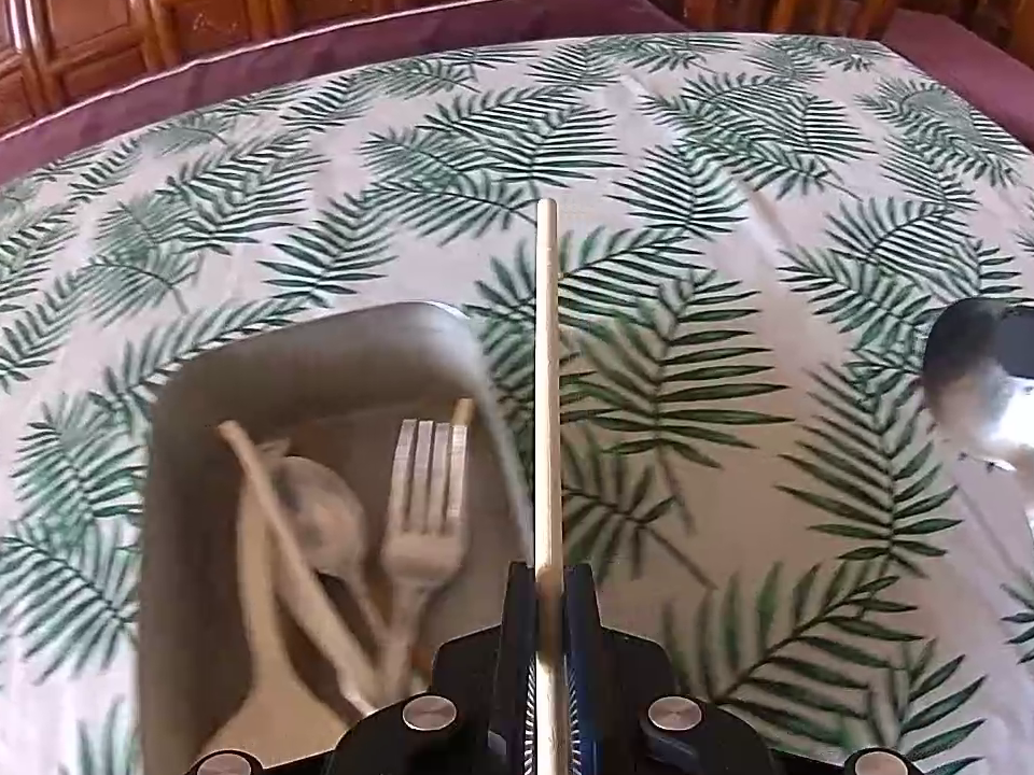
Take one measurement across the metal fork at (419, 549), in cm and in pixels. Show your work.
Actual size ≈ 2.9 cm
Edges: (382, 544), (464, 556)
Apparent size = √((464 - 382)² + (556 - 544)²) = 83 px
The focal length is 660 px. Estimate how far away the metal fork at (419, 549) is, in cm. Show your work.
Depth = focal length × actual size / apparent size = 660 × 2.9 / 83 = 23.1 cm
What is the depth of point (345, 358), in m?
0.244
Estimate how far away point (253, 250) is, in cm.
35.2
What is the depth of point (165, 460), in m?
0.203
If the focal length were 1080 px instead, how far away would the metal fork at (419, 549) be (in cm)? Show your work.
Depth = focal length × actual size / apparent size = 1080 × 2.9 / 83 = 37.7 cm
